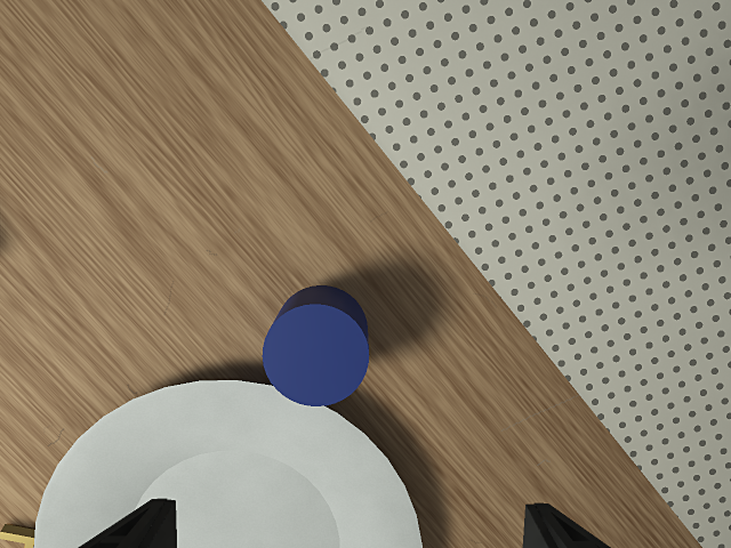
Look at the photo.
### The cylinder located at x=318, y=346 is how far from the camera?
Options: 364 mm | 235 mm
235 mm

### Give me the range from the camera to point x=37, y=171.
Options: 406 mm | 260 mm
260 mm

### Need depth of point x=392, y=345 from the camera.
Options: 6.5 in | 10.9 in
10.9 in

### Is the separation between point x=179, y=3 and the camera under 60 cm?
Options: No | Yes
Yes

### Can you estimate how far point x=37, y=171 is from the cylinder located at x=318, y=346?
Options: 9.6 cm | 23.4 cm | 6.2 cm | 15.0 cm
15.0 cm

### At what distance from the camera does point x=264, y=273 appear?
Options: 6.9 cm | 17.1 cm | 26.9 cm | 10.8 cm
26.9 cm

